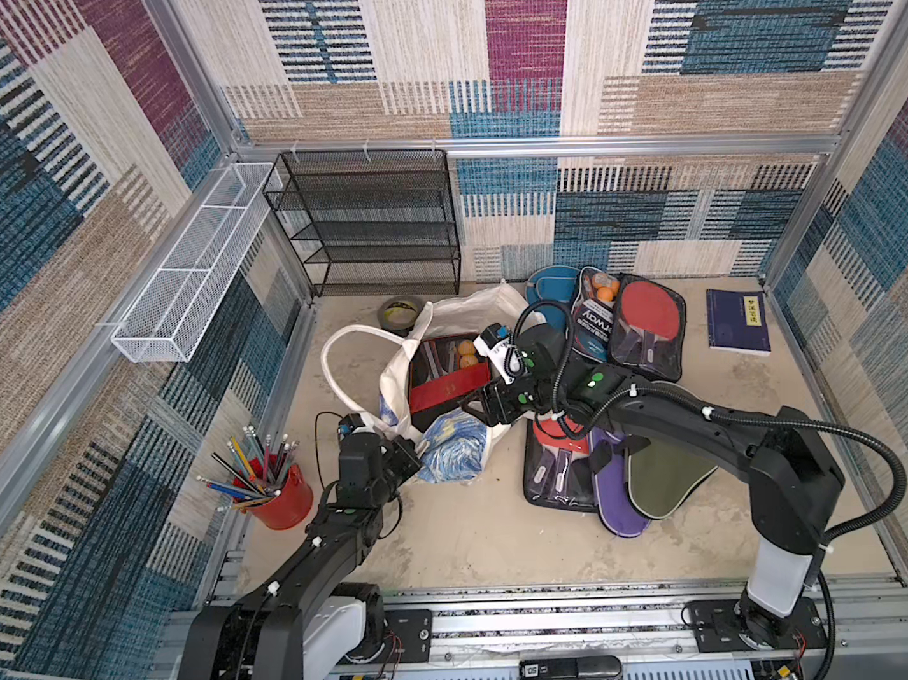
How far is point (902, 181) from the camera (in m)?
0.83
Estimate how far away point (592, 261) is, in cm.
122.3
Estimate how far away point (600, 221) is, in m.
1.13
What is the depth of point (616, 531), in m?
0.81
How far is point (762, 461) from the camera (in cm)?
46.9
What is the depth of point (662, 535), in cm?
84.9
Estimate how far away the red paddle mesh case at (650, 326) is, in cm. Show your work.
True size ≈ 17.4 cm
Edge pixels: (613, 321), (686, 332)
Size in the image = √((686 − 613)² + (332 − 321)²) = 74 px
Focal length ≈ 480 px
Distance from the camera = focal length × true size / size in the image = 480 × 17.4 / 74 = 112.9 cm
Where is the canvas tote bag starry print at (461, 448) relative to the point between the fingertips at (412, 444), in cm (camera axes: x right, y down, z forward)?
9.9, -0.6, -5.9
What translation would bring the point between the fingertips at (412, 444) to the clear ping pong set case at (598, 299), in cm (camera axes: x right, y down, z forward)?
38.3, -28.5, 22.0
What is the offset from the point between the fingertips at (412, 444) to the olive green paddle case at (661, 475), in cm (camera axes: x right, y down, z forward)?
45.2, 4.4, -4.8
